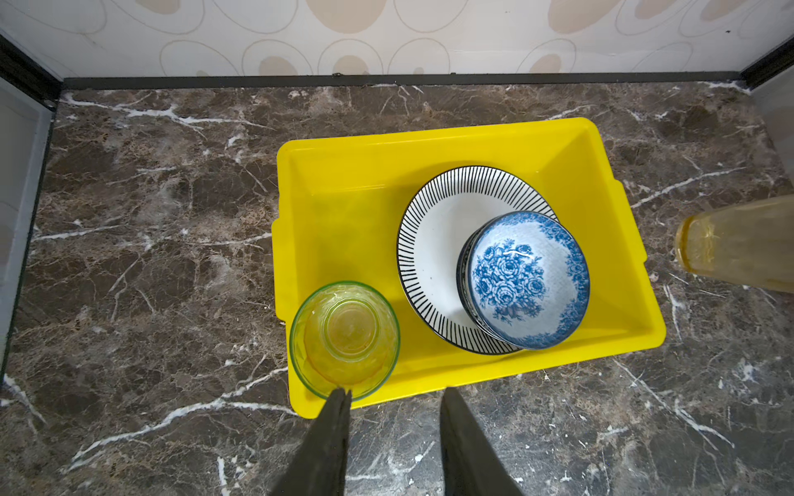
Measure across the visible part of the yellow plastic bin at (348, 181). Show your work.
Actual size ≈ 37.7 cm
Edges: (275, 284), (631, 211)
Apparent size = √((631 - 275)² + (284 - 211)²) = 363 px
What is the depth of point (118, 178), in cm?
35.8
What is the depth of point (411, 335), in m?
0.34
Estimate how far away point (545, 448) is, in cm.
33.1
